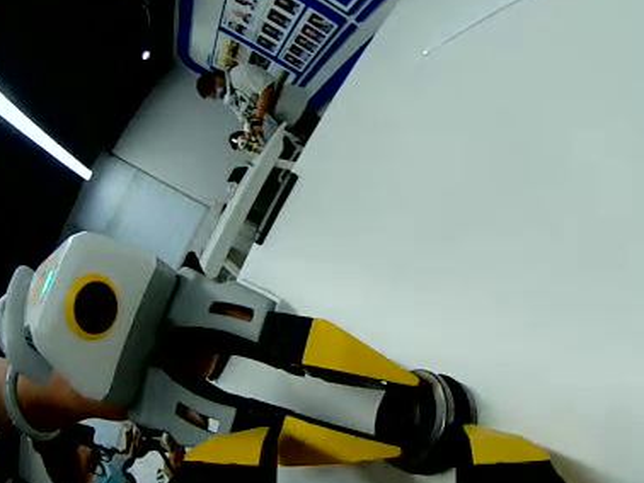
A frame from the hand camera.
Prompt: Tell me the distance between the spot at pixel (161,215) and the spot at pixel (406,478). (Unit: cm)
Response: 430.3

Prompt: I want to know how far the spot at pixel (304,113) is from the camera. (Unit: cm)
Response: 238.2

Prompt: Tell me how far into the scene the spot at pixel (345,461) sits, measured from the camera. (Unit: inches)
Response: 4.5

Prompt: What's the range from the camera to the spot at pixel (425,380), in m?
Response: 0.127

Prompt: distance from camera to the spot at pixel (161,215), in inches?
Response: 155.5

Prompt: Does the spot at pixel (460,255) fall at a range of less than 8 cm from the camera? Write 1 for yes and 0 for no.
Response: 0

